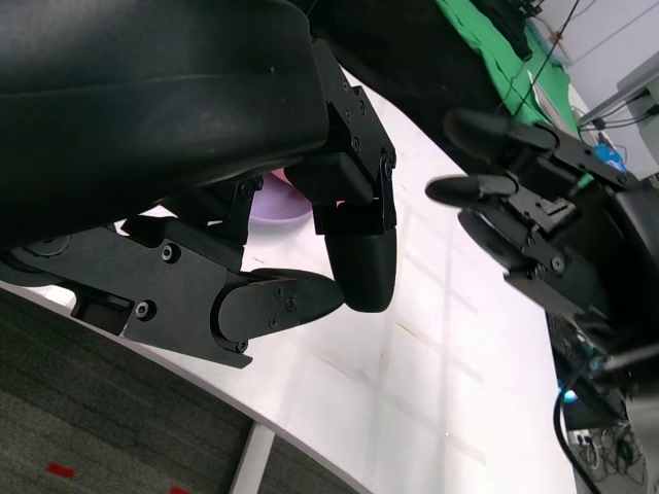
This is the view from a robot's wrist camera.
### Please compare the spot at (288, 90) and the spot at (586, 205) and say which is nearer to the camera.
spot at (288, 90)

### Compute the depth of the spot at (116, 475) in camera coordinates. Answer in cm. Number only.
79.3

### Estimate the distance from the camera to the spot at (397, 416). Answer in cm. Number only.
39.0

